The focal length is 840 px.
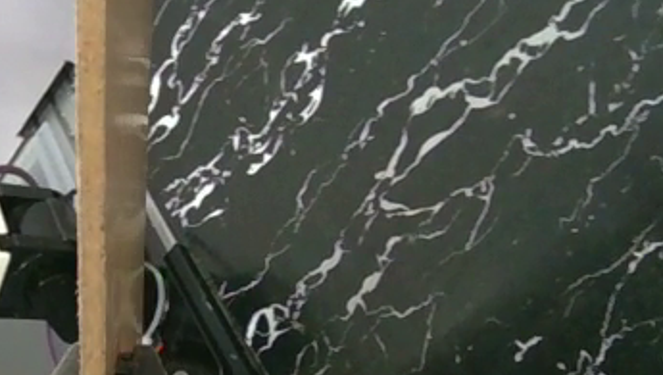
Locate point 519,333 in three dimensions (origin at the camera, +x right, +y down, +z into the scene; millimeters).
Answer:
(89, 72, 428)

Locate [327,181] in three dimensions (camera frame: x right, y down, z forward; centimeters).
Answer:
(-0.4, -0.3, 54.0)

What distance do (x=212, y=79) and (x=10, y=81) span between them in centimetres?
25.0

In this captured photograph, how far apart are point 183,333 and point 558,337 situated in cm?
26.0

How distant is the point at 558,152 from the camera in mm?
450

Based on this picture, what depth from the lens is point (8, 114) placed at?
792 millimetres

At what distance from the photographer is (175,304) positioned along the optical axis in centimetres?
58.7

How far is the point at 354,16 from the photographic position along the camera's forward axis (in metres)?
0.574

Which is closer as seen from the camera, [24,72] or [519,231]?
[519,231]

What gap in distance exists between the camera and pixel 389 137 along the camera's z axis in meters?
0.521

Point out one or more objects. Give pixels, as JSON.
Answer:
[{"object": "board", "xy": [116, 81]}]

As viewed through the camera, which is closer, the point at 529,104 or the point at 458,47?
the point at 529,104

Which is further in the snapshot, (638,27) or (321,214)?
(321,214)

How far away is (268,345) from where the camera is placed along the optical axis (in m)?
0.526

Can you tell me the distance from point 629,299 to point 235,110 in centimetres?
31.5

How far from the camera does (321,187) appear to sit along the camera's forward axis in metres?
0.541

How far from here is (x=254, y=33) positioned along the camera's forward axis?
634mm

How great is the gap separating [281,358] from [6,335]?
344mm
